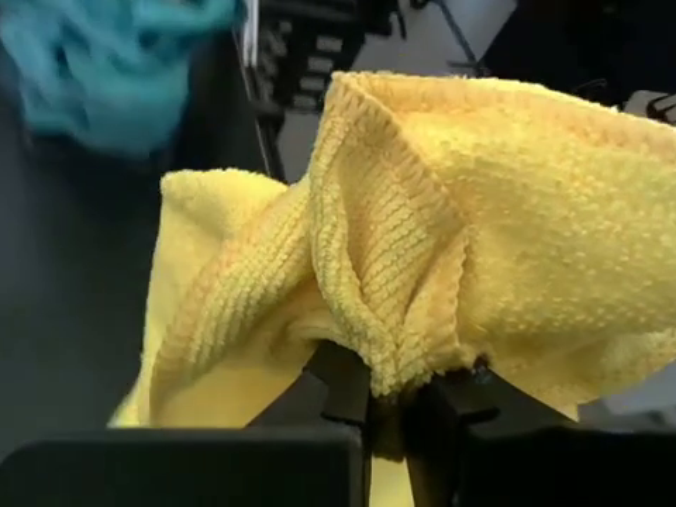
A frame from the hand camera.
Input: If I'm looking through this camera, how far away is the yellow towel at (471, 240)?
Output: 3.4 inches
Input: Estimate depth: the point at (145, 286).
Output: 17.1 inches
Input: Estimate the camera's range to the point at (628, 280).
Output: 3.3 inches
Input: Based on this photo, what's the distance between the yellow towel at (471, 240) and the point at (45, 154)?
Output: 20.0 inches
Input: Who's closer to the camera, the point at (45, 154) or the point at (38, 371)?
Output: the point at (38, 371)
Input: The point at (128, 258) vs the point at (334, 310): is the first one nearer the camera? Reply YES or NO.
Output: NO
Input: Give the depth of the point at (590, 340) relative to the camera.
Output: 3.5 inches
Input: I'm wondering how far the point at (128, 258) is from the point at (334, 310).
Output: 16.3 inches
